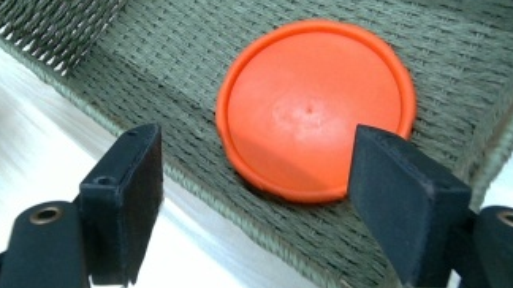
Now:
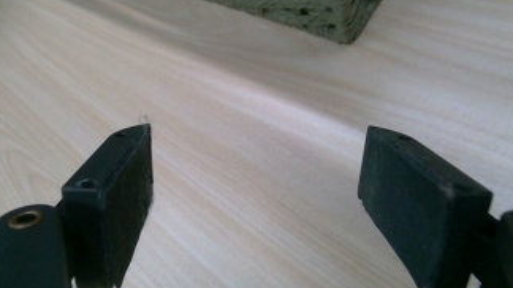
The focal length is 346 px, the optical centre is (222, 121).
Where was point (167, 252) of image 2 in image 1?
out of view
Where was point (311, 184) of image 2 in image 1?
out of view
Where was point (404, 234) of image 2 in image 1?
on the gripper
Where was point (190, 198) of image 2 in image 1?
out of view
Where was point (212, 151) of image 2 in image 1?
out of view
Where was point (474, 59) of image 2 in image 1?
out of view
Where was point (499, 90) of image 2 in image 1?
out of view
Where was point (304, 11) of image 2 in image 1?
out of view
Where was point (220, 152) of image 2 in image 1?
out of view
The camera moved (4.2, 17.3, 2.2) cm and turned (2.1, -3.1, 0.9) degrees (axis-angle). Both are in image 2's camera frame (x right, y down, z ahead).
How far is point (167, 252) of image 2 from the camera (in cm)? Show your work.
In image 1: out of view, so can't triangulate
Depth by eye ≈ 18.7 cm
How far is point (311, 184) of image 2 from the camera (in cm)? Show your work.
In image 1: out of view, so can't triangulate
Depth by eye ≈ 16.9 cm
